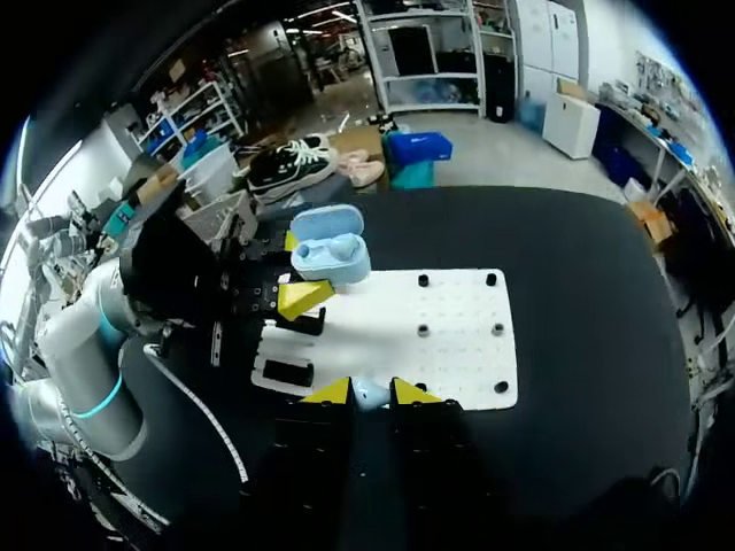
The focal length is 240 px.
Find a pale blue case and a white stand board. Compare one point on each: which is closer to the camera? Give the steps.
Pale blue case: pixel (330, 253), depth ≈ 14.7 cm
White stand board: pixel (371, 341), depth ≈ 25.5 cm
Compare the depths: 14.7 < 25.5
Answer: pale blue case
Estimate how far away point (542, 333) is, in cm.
22.2
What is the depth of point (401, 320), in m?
0.261
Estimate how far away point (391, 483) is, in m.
0.179
